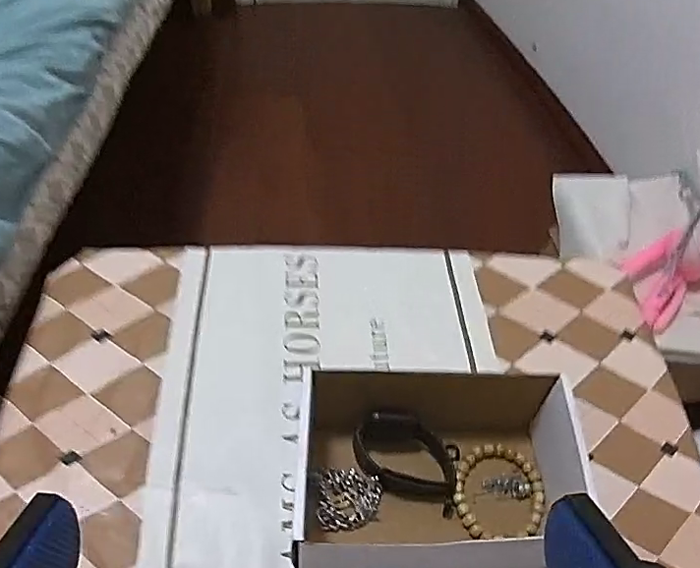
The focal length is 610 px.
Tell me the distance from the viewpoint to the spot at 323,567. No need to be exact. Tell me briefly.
Approximately 333 millimetres.
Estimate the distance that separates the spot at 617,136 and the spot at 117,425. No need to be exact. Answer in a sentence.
That's roughly 1332 millimetres.
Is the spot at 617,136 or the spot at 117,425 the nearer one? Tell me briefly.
the spot at 117,425
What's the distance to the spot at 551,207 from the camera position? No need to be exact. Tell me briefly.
Somewhere near 1411 millimetres.
